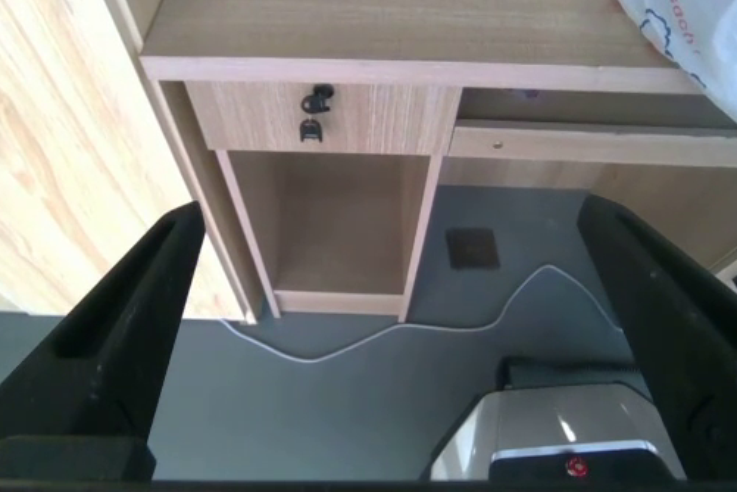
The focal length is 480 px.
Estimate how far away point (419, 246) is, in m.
0.80
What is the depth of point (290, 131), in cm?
55.6
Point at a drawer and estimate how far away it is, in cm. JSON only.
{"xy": [384, 118], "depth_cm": 53.8}
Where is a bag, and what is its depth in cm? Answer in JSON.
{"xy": [721, 13], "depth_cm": 37.9}
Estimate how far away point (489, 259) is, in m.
1.15
